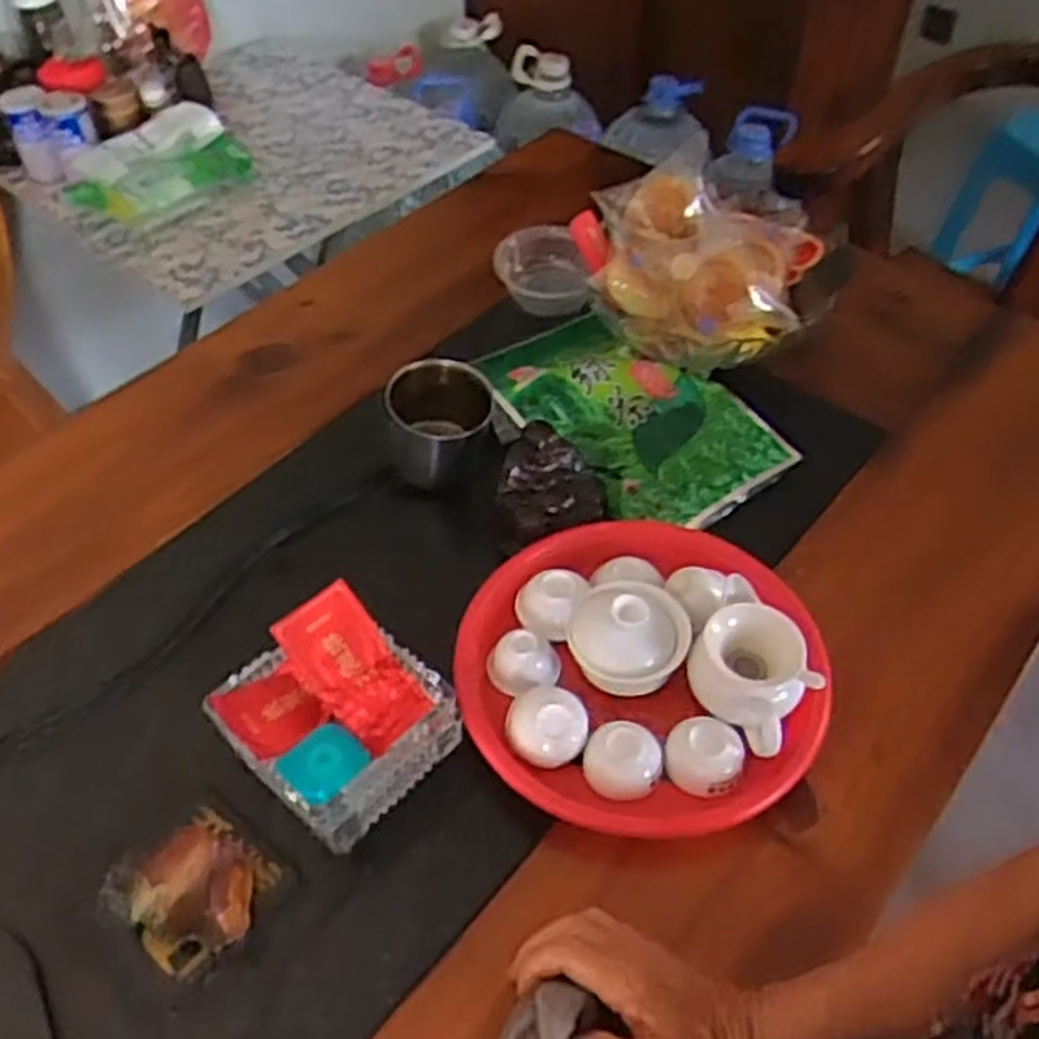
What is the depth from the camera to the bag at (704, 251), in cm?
87.1
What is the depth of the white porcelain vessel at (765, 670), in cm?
67.0
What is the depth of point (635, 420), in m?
0.839
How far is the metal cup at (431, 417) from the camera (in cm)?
83.0
